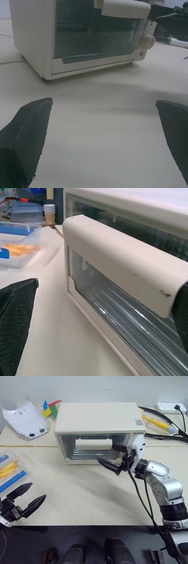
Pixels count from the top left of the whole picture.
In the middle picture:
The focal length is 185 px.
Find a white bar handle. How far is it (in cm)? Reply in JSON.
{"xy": [123, 262], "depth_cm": 11.2}
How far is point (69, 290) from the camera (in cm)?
29.8
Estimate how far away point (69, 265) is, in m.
0.29
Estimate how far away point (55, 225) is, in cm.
68.0
